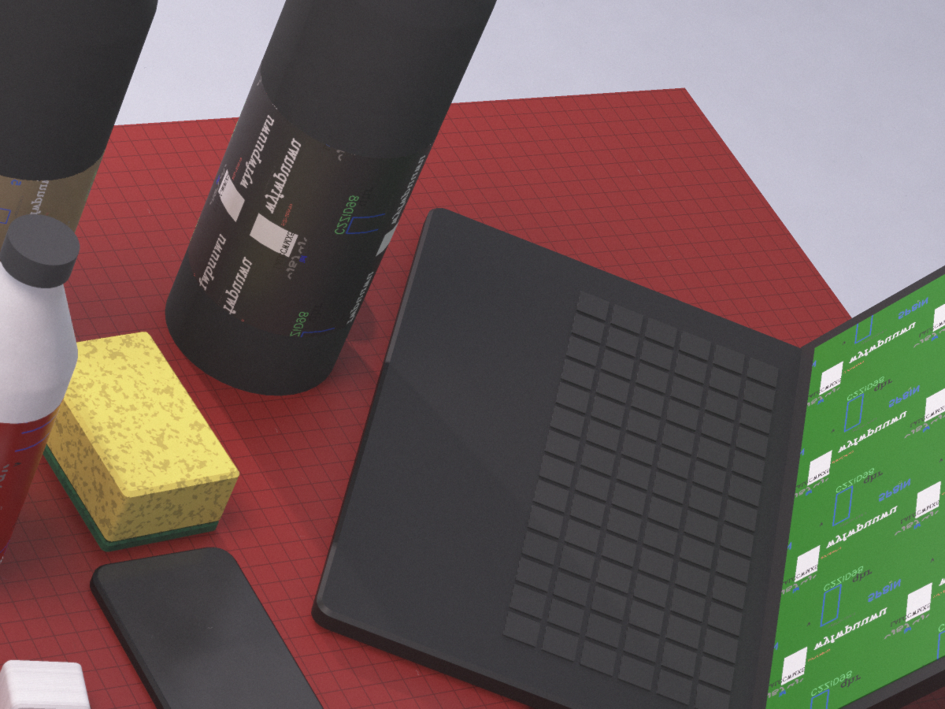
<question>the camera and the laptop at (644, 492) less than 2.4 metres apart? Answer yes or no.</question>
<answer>yes</answer>
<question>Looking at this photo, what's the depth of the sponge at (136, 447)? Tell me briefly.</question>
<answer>The sponge at (136, 447) lies at roughly 1.57 metres from the camera.</answer>
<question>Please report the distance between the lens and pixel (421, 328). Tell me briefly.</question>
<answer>Looking through the camera, pixel (421, 328) is about 1.75 metres away.</answer>
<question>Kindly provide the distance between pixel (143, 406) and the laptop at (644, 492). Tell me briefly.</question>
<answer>The laptop at (644, 492) lies at a distance from pixel (143, 406) of about 0.27 metres.</answer>
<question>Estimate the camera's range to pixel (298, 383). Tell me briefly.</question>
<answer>Along the camera's viewing axis, pixel (298, 383) is 1.69 metres out.</answer>
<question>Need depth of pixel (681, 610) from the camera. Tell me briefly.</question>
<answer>From where the picture was taken, pixel (681, 610) is about 1.66 metres away.</answer>
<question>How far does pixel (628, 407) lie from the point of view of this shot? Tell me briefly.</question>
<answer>Along the camera's viewing axis, pixel (628, 407) is 1.76 metres out.</answer>
